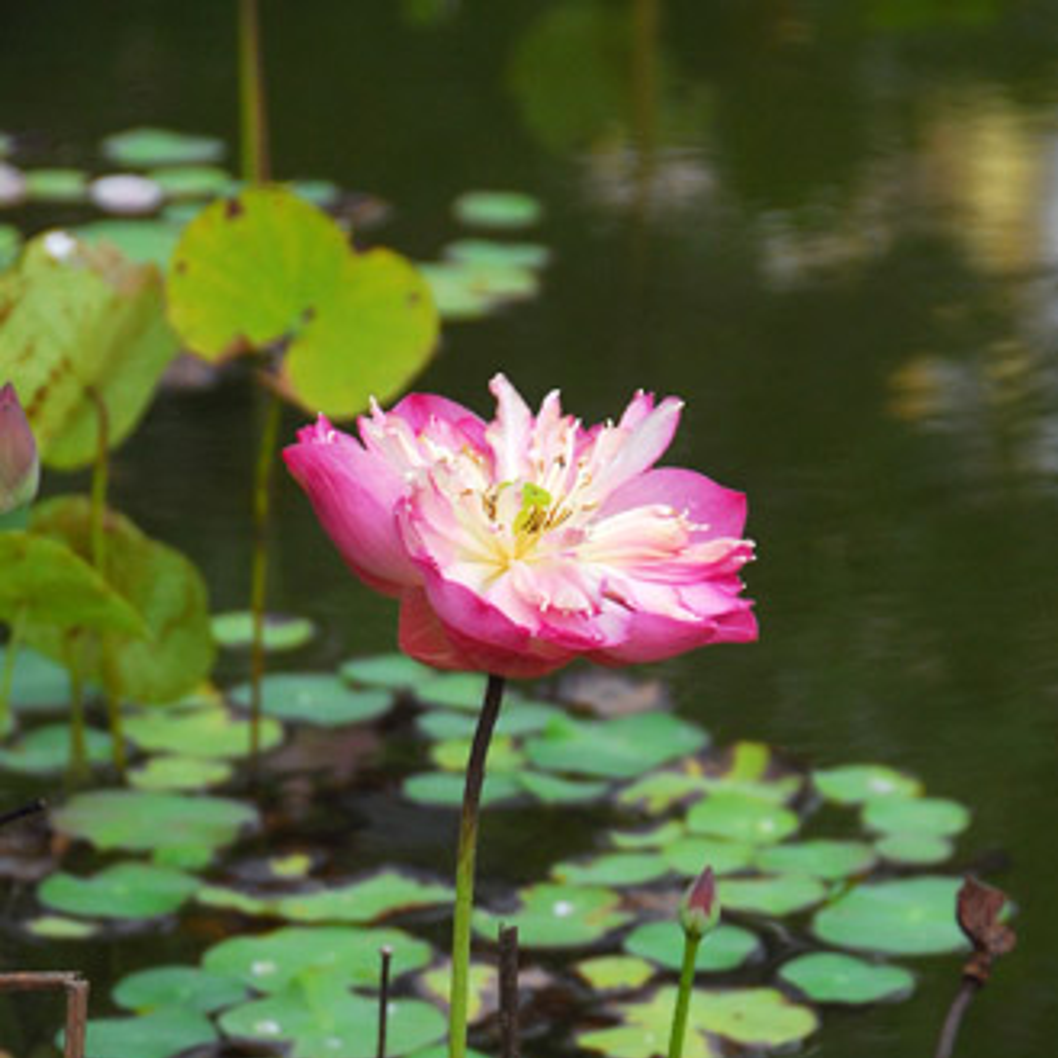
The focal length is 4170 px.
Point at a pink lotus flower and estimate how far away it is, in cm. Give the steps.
Location: (532, 532)
Opposite edges: (287, 464), (738, 580)
Size in the image = √((738 - 287)² + (580 - 464)²) = 466 px
True size ≈ 18.2 cm
Distance from the camera = focal length · true size / size in the image = 4170 · 18.2 / 466 = 162.9 cm
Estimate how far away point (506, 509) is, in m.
1.640
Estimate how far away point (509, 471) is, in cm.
167.5
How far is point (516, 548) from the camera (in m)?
1.634
